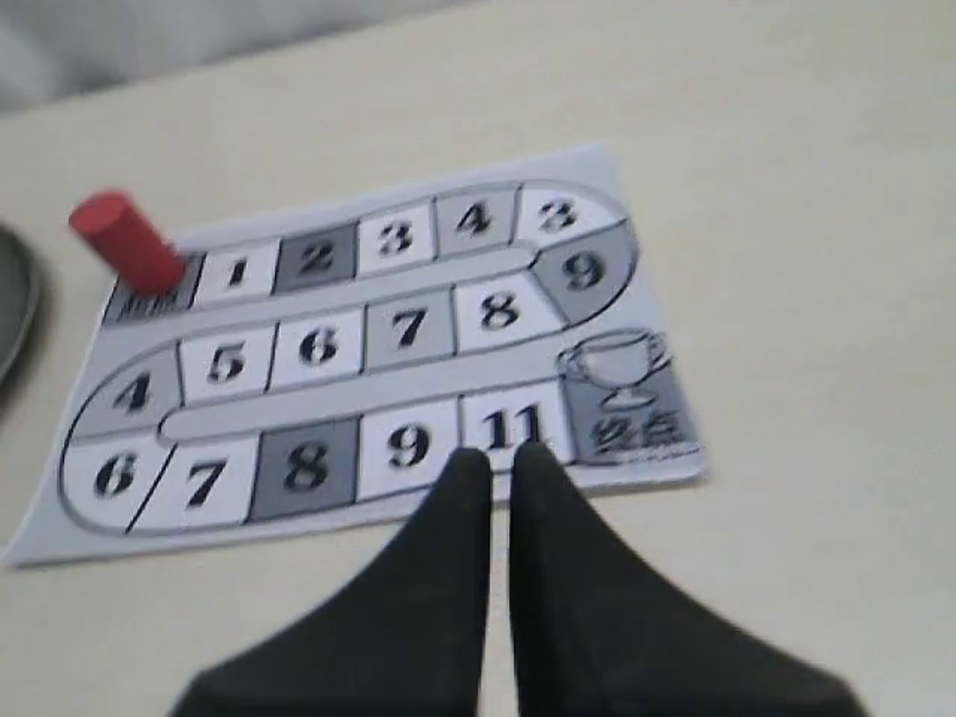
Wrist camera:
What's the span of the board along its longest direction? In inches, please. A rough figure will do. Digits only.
12
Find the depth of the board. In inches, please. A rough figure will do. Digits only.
14
